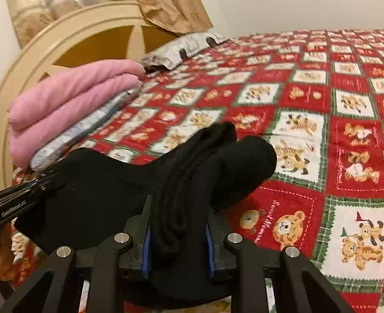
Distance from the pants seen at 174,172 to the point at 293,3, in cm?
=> 191.0 centimeters
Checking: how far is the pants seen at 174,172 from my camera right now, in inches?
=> 4.5 inches
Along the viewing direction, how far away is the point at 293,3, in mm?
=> 1123 millimeters
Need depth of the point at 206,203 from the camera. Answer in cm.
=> 10.2 centimeters
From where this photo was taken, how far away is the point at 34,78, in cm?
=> 61.2 centimeters
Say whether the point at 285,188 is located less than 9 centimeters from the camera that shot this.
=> No
